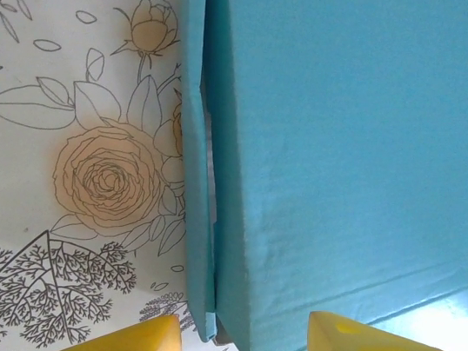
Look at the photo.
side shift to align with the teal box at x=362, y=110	right: 45 mm
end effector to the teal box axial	62 mm
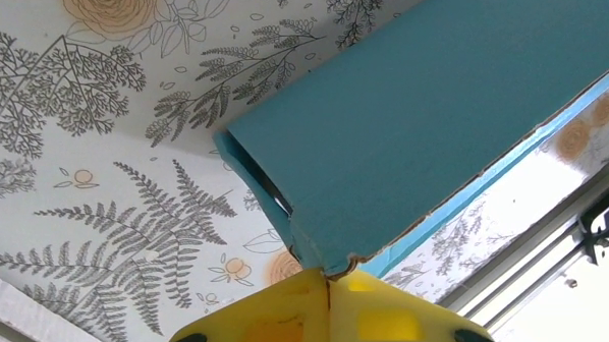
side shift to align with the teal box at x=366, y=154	right: 10 mm
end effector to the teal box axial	31 mm
